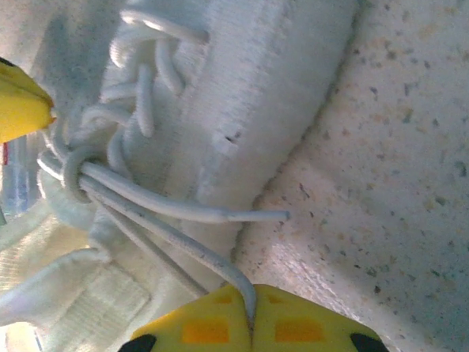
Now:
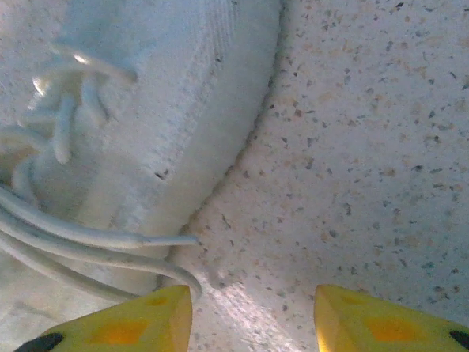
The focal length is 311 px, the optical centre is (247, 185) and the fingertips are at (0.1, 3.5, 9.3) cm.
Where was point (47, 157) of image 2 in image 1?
[134, 131]
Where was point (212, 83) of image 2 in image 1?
[285, 27]
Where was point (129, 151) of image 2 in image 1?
[204, 117]
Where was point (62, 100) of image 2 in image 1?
[139, 72]
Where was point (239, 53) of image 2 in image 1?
out of view
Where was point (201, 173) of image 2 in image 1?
[275, 135]
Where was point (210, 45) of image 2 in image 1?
out of view
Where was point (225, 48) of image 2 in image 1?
out of view
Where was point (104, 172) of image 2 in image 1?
[184, 141]
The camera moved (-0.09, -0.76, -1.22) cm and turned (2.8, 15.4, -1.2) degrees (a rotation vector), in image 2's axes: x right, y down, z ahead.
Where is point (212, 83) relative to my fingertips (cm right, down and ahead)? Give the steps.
Match in image 1: (285, 27)
Lens distortion: small
With the camera's turn undone = (285, 27) rotated by (-2.8, -15.4, 1.2) degrees = (204, 45)
Disparity in y = 45 - 83 = -38 px
Pixels from centre = 45 - 185 = -140 px
Depth = (focal length · move down - pixels from centre · move ahead) / disparity = (311 · (-0.76) - (-140) · (-1.22)) / (-38) = (-236.36 - 170.8) / (-38) = -407.16 / (-38) = 10.7 cm
Right of the camera = (x - centre x) · depth / focal length = (212 - 247) · 10.7 / 311 = -1.2 cm
Down from the camera = (y - centre y) · depth / focal length = (83 - 185) · 10.7 / 311 = -3.5 cm
From the fingertips = (right, down, depth) - fingertips = (-1.2, -3.5, 10.7) - (0.1, 3.5, 9.3) = (-1.3, -7.0, 1.4) cm
Would closing now pinch that exact spot? no
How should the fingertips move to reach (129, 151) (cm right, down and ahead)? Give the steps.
Match in image 1: (204, 117)
Lens distortion: small
With the camera's turn undone = (204, 117) rotated by (-2.8, -15.4, 1.2) degrees = (116, 126)
Disparity in y = 126 - 151 = -25 px
Pixels from centre = 126 - 185 = -59 px
Depth = (focal length · move down - pixels from centre · move ahead) / disparity = (311 · (-0.76) - (-59) · (-1.22)) / (-25) = (-236.36 - 71.98) / (-25) = -308.34 / (-25) = 12.3 cm
Right of the camera = (x - centre x) · depth / focal length = (129 - 247) · 12.3 / 311 = -4.7 cm
Down from the camera = (y - centre y) · depth / focal length = (151 - 185) · 12.3 / 311 = -1.3 cm
From the fingertips = (right, down, depth) - fingertips = (-4.7, -1.3, 12.3) - (0.1, 3.5, 9.3) = (-4.8, -4.8, 3.0) cm
Would closing now pinch that exact spot? no
